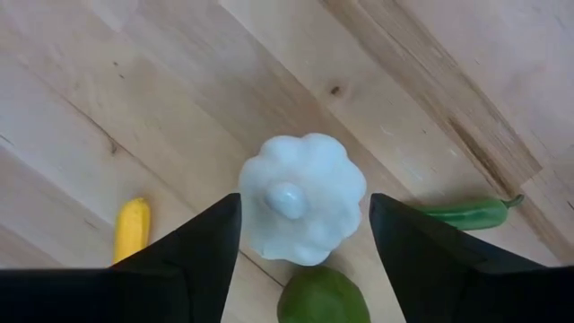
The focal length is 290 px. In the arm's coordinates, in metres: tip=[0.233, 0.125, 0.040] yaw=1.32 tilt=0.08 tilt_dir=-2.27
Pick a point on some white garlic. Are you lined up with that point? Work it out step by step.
White garlic: at (302, 198)
Going straight down, the gripper lands at: (313, 208)
Offset right in the image: about -0.004 m
Offset up in the image: about 0.005 m
Image right, in the arm's axes = (cos(yaw), sin(yaw)) = (cos(1.32), sin(1.32)) = (0.248, 0.969)
Image up, in the arm's axes = (-sin(yaw), cos(yaw)) = (-0.969, 0.248)
Move = offset right * image right + offset up * image up = -0.004 * (0.248, 0.969) + 0.005 * (-0.969, 0.248) = (-0.006, -0.003) m
New position = tip + move = (0.233, 0.125) + (-0.006, -0.003) = (0.227, 0.122) m
Length of the move = sqrt((-0.006)^2 + (-0.003)^2) = 0.007 m
Lined up (within 0.02 m)? 0.007 < 0.02, so yes
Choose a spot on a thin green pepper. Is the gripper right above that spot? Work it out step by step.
Thin green pepper: at (465, 213)
Going straight down, the gripper lands at: (313, 208)
Offset right in the image: about 0.081 m
Offset up in the image: about -0.023 m
Image right, in the arm's axes = (cos(yaw), sin(yaw)) = (cos(1.32), sin(1.32)) = (0.248, 0.969)
Image up, in the arm's axes = (-sin(yaw), cos(yaw)) = (-0.969, 0.248)
Move = offset right * image right + offset up * image up = 0.081 * (0.248, 0.969) + (-0.023) * (-0.969, 0.248) = (0.042, 0.073) m
New position = tip + move = (0.233, 0.125) + (0.042, 0.073) = (0.275, 0.198) m
Length of the move = sqrt(0.042^2 + 0.073^2) = 0.084 m
Lined up (within 0.02 m)? 0.084 >= 0.02, so no
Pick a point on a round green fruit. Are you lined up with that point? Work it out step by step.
Round green fruit: at (323, 296)
Going straight down, the gripper lands at: (313, 208)
Offset right in the image: about 0.008 m
Offset up in the image: about -0.059 m
Image right, in the arm's axes = (cos(yaw), sin(yaw)) = (cos(1.32), sin(1.32)) = (0.248, 0.969)
Image up, in the arm's axes = (-sin(yaw), cos(yaw)) = (-0.969, 0.248)
Move = offset right * image right + offset up * image up = 0.008 * (0.248, 0.969) + (-0.059) * (-0.969, 0.248) = (0.059, -0.007) m
New position = tip + move = (0.233, 0.125) + (0.059, -0.007) = (0.292, 0.118) m
Length of the move = sqrt(0.059^2 + (-0.007)^2) = 0.059 m
Lined up (within 0.02 m)? 0.059 >= 0.02, so no
